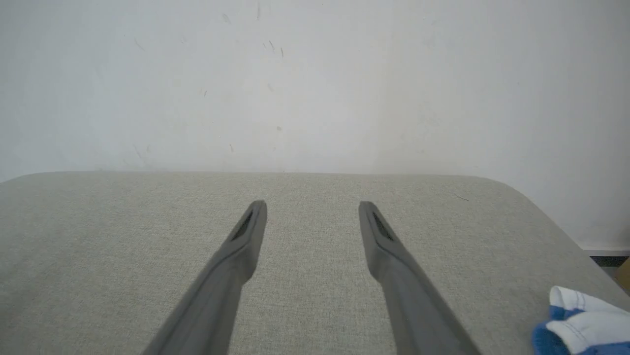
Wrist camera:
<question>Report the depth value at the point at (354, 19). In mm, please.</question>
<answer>407 mm</answer>
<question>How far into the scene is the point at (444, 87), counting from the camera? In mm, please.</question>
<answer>443 mm</answer>
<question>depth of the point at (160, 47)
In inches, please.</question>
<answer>18.6 in</answer>
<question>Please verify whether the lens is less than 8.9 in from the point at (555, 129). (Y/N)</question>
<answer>N</answer>
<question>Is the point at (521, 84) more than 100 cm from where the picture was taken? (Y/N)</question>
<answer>N</answer>
